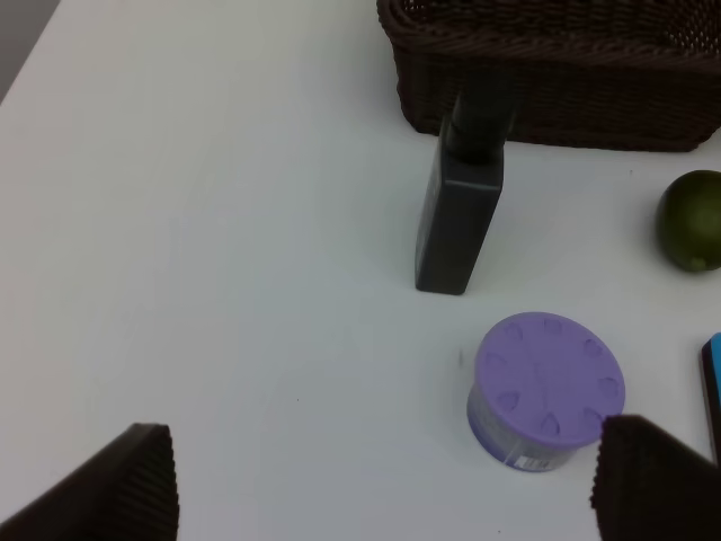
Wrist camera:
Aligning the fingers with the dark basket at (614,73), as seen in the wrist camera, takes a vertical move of 0.019 m up.
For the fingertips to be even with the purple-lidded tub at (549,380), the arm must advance 0.198 m.
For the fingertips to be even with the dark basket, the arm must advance 0.367 m.
